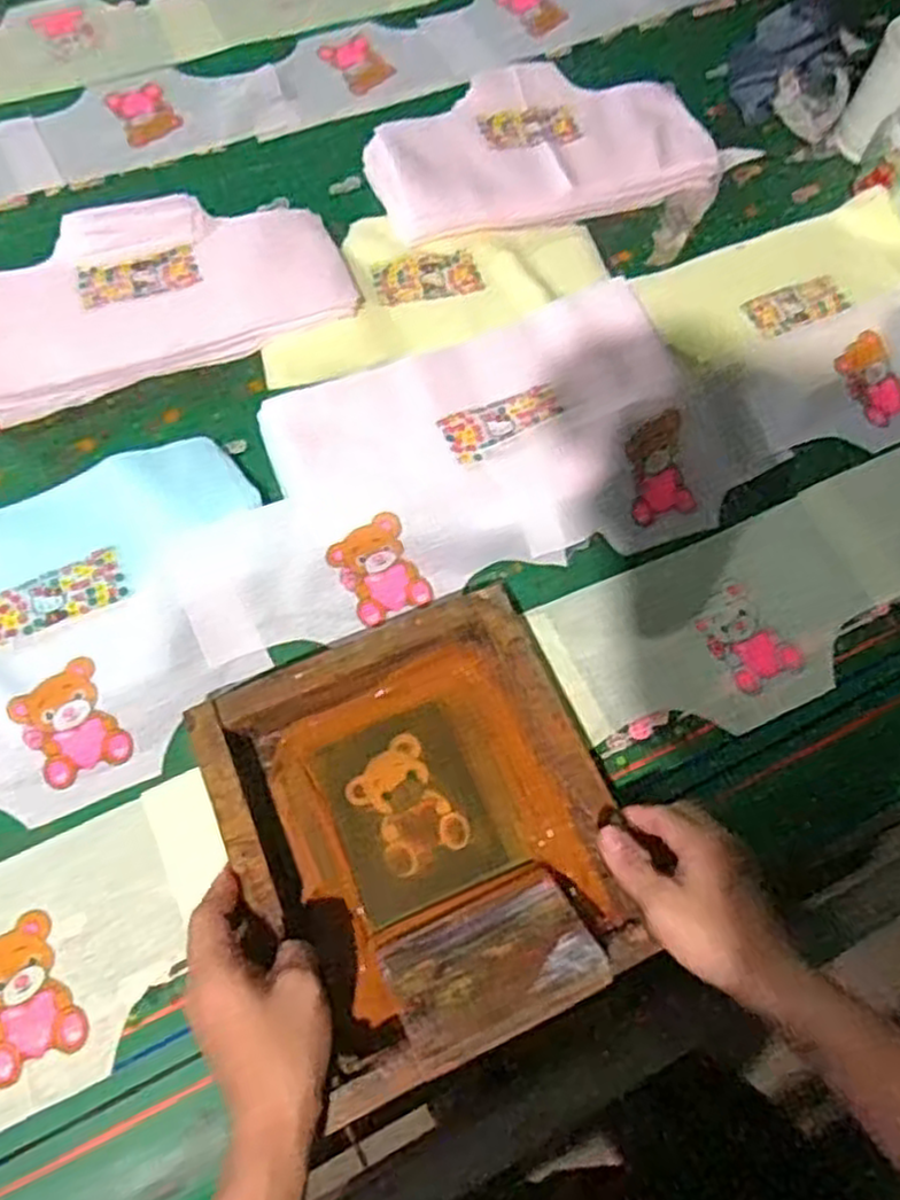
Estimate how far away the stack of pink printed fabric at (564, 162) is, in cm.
83.4
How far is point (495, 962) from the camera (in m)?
0.490
